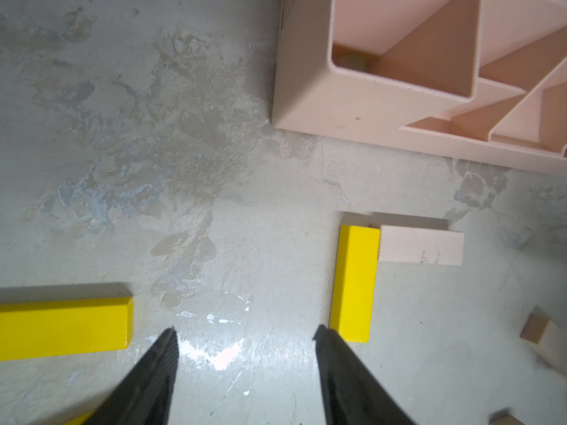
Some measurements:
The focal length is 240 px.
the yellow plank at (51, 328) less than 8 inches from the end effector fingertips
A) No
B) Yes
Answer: B
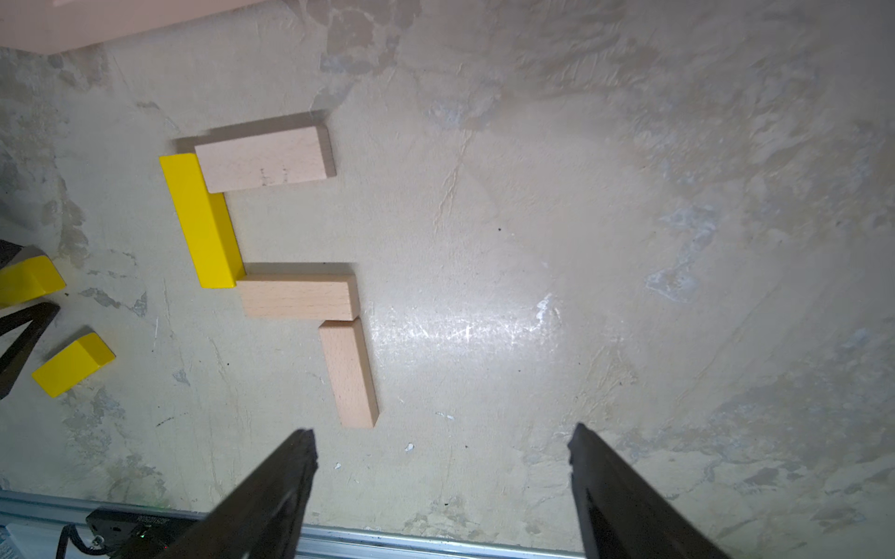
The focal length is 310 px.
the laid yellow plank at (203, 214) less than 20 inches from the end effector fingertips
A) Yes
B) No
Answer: A
